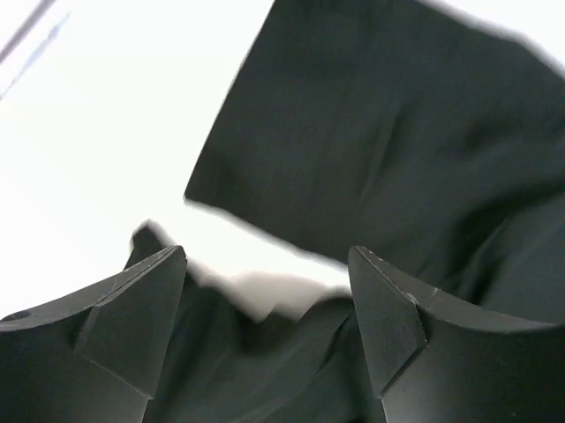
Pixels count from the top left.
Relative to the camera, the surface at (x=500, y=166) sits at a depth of 27.3 centimeters.
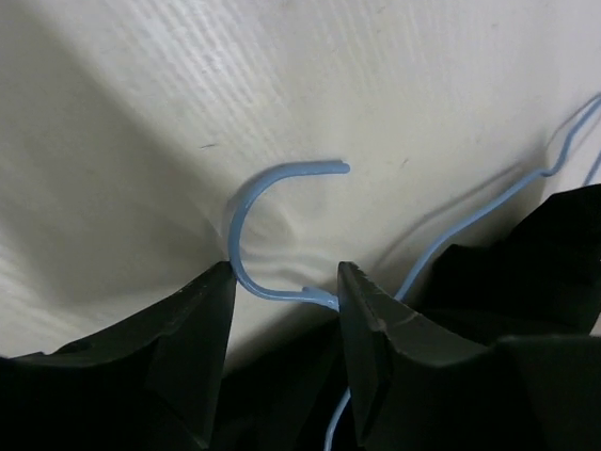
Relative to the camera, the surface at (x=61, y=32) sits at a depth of 8.9 centimeters.
